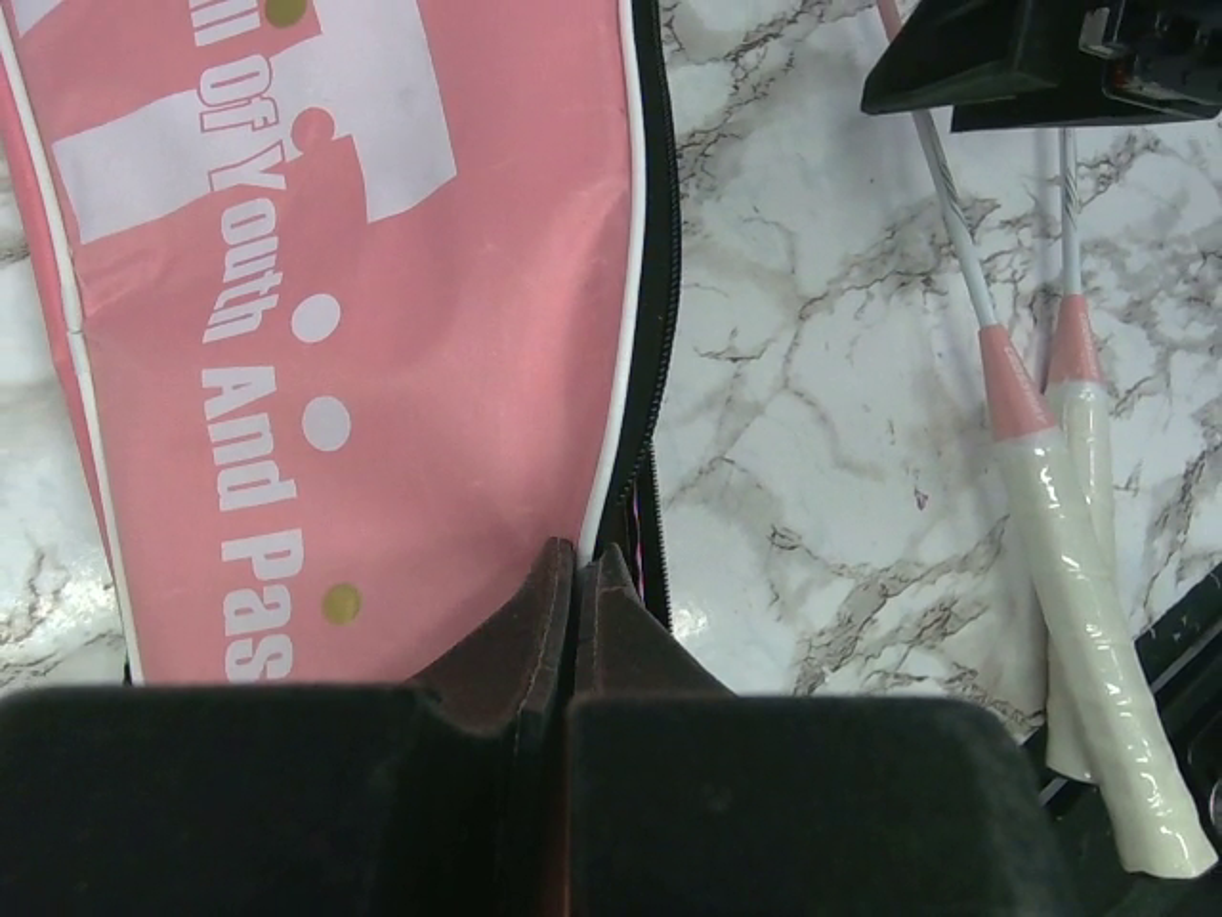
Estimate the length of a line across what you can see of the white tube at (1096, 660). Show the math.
Actual size: about 16.0 cm
Opposite edges: (1016, 438), (1175, 877)
Size in the image = sqrt((1175 - 1016)^2 + (877 - 438)^2) = 467 px
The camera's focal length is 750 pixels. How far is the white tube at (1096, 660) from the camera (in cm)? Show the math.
Depth = focal length * actual size / size in the image = 750 * 16.0 / 467 = 25.7 cm
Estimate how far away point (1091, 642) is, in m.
0.271
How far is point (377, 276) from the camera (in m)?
0.155
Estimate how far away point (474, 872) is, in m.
0.055
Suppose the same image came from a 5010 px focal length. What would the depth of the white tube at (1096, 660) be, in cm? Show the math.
Depth = focal length * actual size / size in the image = 5010 * 16.0 / 467 = 171.6 cm
